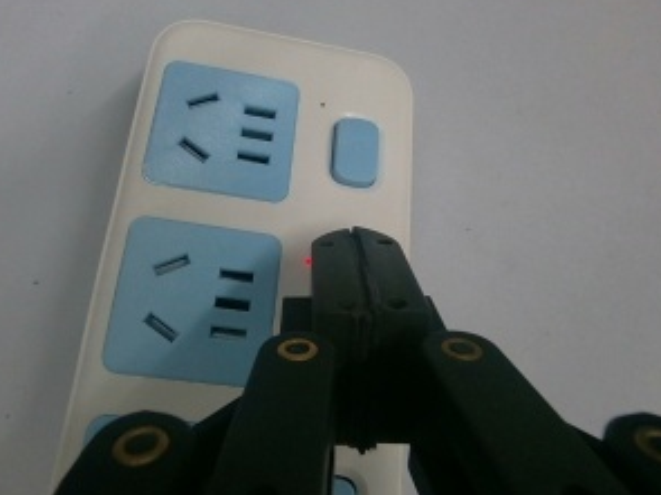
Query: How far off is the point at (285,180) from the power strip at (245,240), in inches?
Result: Roughly 0.7 inches in a straight line.
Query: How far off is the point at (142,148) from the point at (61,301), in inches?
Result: Roughly 1.9 inches in a straight line.
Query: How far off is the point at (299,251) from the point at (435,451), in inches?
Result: Roughly 2.3 inches in a straight line.
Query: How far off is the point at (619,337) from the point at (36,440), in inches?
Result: Roughly 6.8 inches in a straight line.
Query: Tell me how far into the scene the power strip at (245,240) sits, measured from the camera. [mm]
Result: Its depth is about 111 millimeters.
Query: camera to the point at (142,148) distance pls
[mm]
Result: It's 111 millimeters away.
